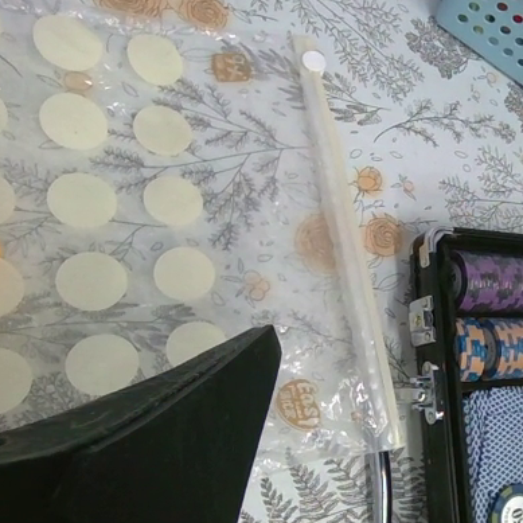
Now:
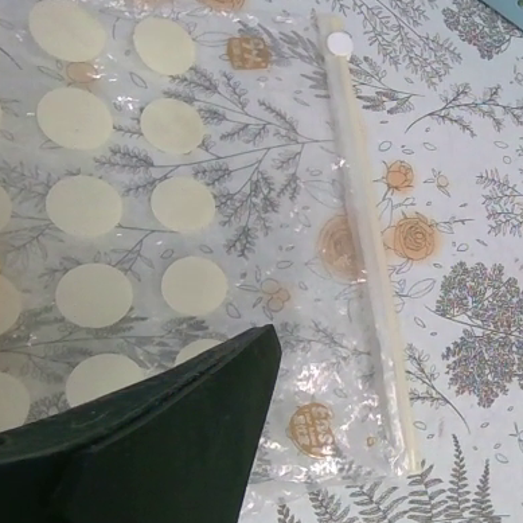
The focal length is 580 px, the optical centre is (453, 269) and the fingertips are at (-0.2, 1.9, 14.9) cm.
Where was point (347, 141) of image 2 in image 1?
[322, 148]
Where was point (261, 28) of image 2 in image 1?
[242, 46]
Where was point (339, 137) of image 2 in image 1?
[314, 145]
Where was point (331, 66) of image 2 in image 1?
[306, 81]
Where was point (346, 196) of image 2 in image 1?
[321, 198]
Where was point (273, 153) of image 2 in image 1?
[254, 158]
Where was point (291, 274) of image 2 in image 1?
[271, 267]
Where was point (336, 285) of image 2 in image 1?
[312, 277]
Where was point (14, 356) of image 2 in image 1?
[15, 337]
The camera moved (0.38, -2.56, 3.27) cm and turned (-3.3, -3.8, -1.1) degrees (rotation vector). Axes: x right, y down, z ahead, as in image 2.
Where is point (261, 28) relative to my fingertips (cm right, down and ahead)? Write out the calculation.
In image 1: (242, 46)
Lens distortion: small
Corrected for the turn = (242, 46) rotated by (3.3, 3.8, 1.1) degrees = (285, 8)
Parallax in x = 285 − 261 = 24 px
Pixels from centre = 285 − 453 = -168 px
Depth = (focal length × move right − pixels from centre × move ahead) / parallax = (580 × 0.38 − (-168) × 3.27) / 24 = (220.4 − (-549.36)) / 24 = 769.76 / 24 = 32.1 cm
Right of the camera = (x − centre x) × depth / focal length = (261 − 453) × 32.1 / 580 = -10.6 cm
Down from the camera = (y − centre y) × depth / focal length = (28 − 269) × 32.1 / 580 = -13.3 cm
From the fingertips = (right, down, depth) − fingertips = (-10.6, -13.3, 32.1) − (-0.2, 1.9, 14.9) = (-10.4, -15.2, 17.2) cm
Between the fingers? no
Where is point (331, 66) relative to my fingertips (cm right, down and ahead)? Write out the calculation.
In image 1: (306, 81)
Lens distortion: small
Corrected for the turn = (306, 81) rotated by (3.3, 3.8, 1.1) degrees = (348, 44)
Parallax in y = 44 − 66 = -22 px
Pixels from centre = 44 − 269 = -225 px
Depth = (focal length × move down − pixels from centre × move ahead) / parallax = (580 × (-2.56) − (-225) × 3.27) / (-22) = (-1484.8 − (-735.75)) / (-22) = -749.05 / (-22) = 34.0 cm
Right of the camera = (x − centre x) × depth / focal length = (331 − 453) × 34.0 / 580 = -7.2 cm
Down from the camera = (y − centre y) × depth / focal length = (66 − 269) × 34.0 / 580 = -11.9 cm
From the fingertips = (right, down, depth) − fingertips = (-7.2, -11.9, 34.0) − (-0.2, 1.9, 14.9) = (-7.0, -13.8, 19.1) cm
Between the fingers? no
